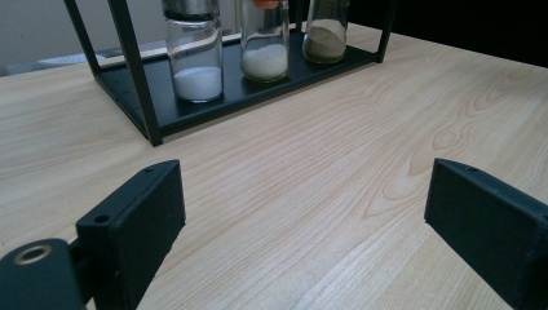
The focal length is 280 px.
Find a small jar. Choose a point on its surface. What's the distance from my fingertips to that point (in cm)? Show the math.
Where the fingertips would meet: at (299, 171), depth: about 11.2 cm
Small jar: at (265, 17), depth: about 33.4 cm
Forward = object depth - fingertip depth = 33.4 - 11.2 = 22.2 cm
Right of the fingertips: about -1.9 cm
Down from the fingertips: about -17.1 cm
Total distance = sqrt(forward^2 + right^2 + down^2) = sqrt(22.2^2 + (-1.9)^2 + (-17.1)^2) = 28.1 cm
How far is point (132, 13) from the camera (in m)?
1.36
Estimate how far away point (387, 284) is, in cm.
16.4
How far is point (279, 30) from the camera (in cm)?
34.9
